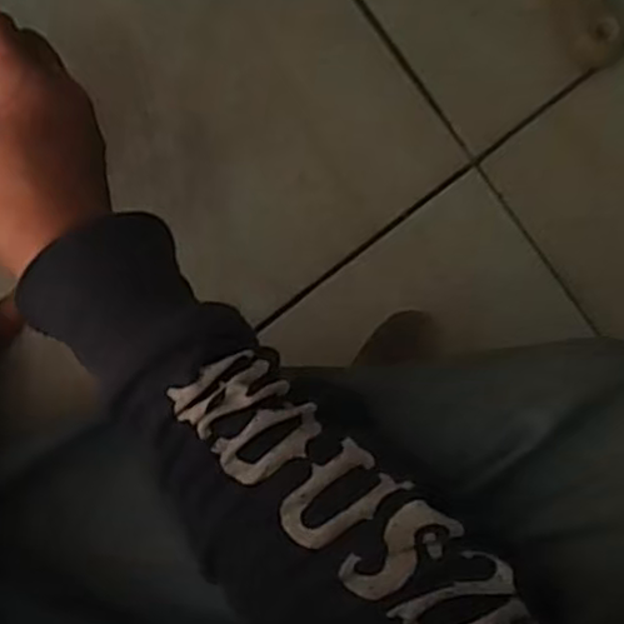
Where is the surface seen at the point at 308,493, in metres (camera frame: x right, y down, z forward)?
(-0.002, 0.066, 0.300)

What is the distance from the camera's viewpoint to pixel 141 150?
52.5 cm

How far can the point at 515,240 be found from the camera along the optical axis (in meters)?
0.580

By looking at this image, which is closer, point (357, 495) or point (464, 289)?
point (357, 495)

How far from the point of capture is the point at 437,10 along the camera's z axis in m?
0.601

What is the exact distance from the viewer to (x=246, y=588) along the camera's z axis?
307 mm

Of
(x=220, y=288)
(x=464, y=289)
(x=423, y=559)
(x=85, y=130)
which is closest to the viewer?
(x=423, y=559)

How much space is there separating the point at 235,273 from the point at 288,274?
1.34 inches

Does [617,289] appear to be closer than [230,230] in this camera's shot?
No

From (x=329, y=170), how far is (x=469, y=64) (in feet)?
0.394

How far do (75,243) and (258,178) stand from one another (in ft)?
0.752

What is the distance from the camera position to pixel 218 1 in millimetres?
547

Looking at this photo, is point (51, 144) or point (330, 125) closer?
point (51, 144)

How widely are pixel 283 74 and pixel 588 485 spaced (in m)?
0.333

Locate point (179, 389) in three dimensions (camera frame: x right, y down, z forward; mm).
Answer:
(-51, 30, 313)

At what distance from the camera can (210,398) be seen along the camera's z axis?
0.309m

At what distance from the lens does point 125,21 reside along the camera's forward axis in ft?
1.752

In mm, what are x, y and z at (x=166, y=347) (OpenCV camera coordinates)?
(-56, 14, 316)

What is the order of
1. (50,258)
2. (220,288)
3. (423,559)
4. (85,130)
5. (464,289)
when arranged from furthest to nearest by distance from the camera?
(464,289), (220,288), (85,130), (50,258), (423,559)

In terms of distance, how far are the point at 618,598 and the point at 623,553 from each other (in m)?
0.017

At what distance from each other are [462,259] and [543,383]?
233 millimetres

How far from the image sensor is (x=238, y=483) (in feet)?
0.997

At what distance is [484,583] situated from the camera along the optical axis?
0.286 meters
